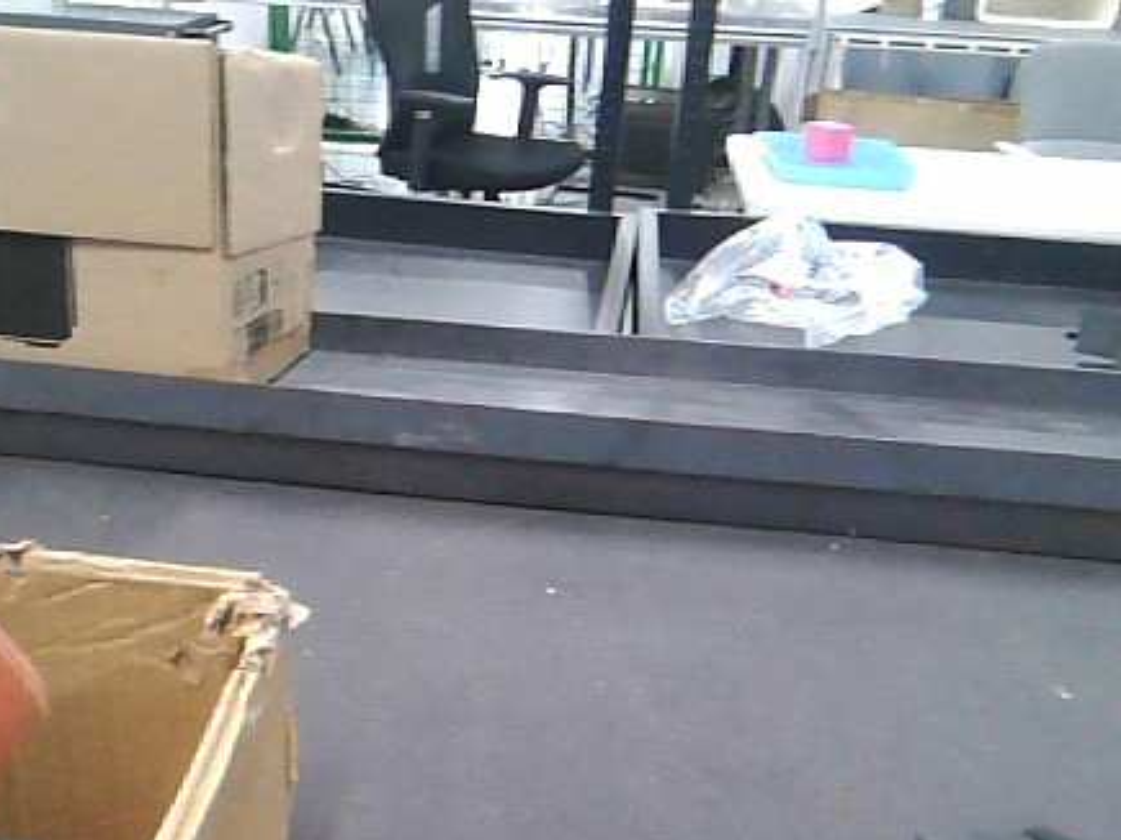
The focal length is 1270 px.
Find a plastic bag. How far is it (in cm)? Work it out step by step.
Position in the image: (776, 271)
Edges: (698, 264), (922, 301)
Span in the image = sqrt((922 - 698)^2 + (301 - 264)^2) = 227 px
Actual span: about 27.3 cm
Depth = focal length * actual span / span in the image = 1270 * 27.3 / 227 = 152.7 cm
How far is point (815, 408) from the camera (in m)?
1.094
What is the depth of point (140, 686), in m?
0.453
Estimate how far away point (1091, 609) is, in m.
0.827
